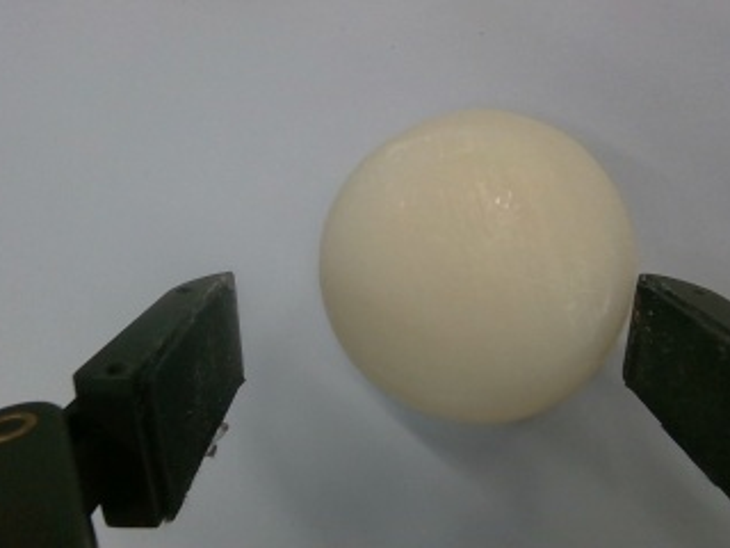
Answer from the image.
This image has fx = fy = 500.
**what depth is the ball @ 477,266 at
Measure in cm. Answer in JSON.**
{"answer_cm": 9.2}

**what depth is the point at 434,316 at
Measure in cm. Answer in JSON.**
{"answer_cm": 9.4}

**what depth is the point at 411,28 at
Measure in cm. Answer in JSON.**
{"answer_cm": 14.8}

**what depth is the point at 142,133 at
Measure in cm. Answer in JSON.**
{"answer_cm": 17.1}

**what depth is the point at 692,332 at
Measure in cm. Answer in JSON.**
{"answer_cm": 7.4}

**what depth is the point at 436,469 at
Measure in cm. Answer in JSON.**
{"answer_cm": 12.2}

